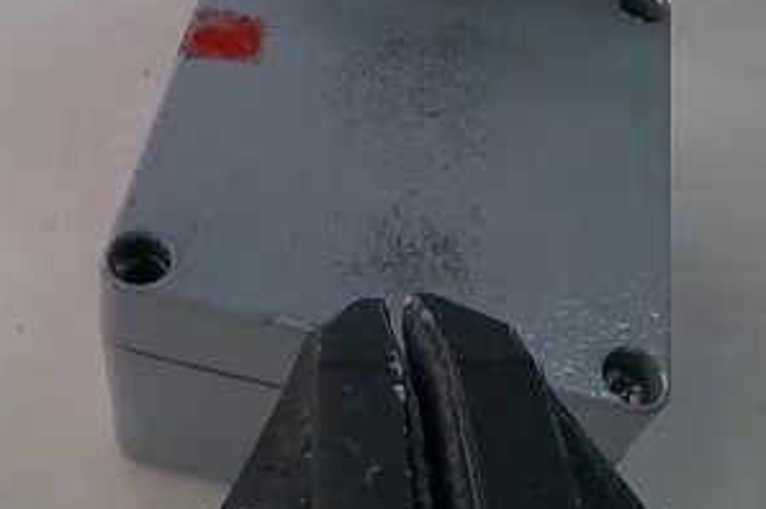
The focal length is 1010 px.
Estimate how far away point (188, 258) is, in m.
0.116
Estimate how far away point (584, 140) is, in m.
0.137
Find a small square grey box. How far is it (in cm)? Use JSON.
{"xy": [407, 111], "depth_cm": 13.9}
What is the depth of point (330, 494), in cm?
6.4
